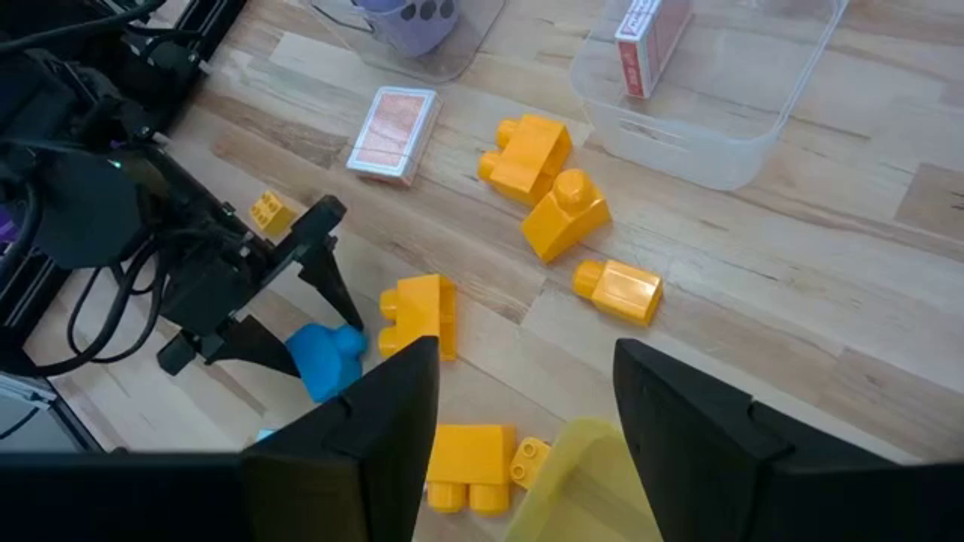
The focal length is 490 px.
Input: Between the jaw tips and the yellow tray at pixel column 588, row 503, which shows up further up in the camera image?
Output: The jaw tips
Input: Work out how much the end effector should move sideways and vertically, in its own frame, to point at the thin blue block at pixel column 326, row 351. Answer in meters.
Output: Left: 0.139 m, down: 0.146 m
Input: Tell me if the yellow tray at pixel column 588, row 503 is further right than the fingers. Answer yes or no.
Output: Yes
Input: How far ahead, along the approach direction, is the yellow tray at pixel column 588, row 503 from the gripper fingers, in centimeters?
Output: 15.7 cm
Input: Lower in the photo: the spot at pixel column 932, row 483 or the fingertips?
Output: The spot at pixel column 932, row 483
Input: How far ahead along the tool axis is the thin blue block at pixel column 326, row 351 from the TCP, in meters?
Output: 0.257 m
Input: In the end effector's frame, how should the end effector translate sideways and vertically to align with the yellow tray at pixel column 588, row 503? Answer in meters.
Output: Right: 0.060 m, down: 0.205 m
